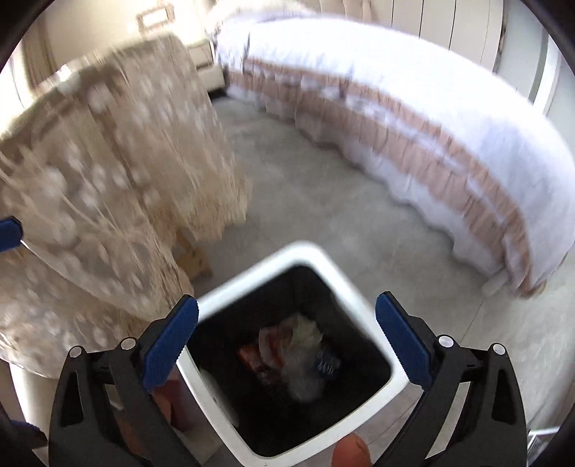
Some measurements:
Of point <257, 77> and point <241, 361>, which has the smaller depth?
Point <241, 361>
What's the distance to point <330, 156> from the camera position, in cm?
About 79.8 centimeters
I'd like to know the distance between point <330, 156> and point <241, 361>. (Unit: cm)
About 73.8 centimeters
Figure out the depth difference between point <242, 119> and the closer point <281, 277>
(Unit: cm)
About 77.1 centimeters
